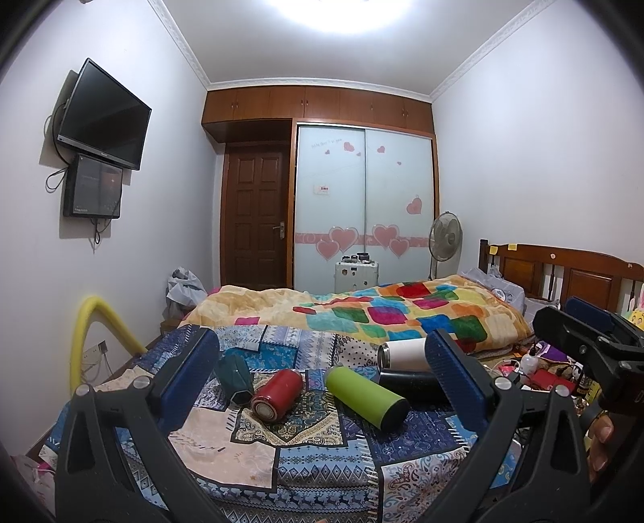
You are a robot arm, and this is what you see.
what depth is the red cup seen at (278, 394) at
0.361 metres

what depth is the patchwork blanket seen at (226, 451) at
0.258 metres

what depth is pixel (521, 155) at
1.138 metres

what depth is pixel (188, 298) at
1.698 metres

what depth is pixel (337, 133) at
2.281 metres

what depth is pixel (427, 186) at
2.382 metres

